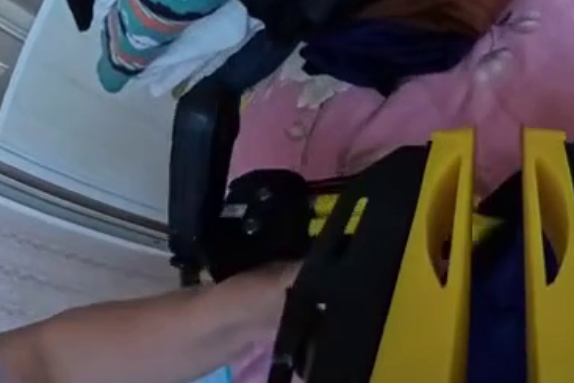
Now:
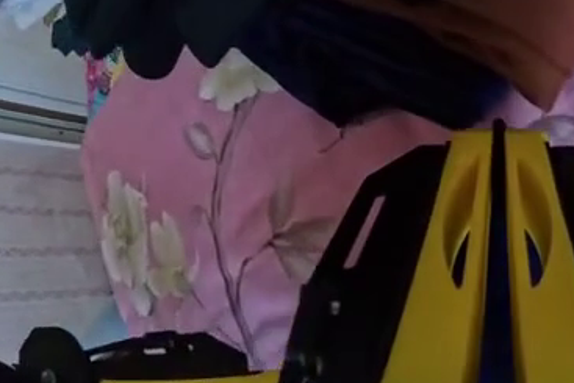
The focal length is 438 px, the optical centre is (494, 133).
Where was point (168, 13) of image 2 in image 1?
[297, 0]
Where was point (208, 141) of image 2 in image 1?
[303, 129]
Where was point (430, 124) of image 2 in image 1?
[435, 76]
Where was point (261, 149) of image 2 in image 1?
[338, 121]
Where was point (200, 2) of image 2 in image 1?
out of view
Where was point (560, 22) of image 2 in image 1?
out of view
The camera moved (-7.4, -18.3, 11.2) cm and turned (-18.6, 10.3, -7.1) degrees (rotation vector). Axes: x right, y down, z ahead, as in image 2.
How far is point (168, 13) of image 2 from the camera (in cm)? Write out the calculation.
Match in image 1: (297, 0)
Lens distortion: too large to triangulate
Estimated depth ≈ 13.3 cm
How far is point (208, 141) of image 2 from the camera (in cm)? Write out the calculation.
Match in image 1: (303, 129)
Lens distortion: too large to triangulate
Estimated depth ≈ 28.1 cm
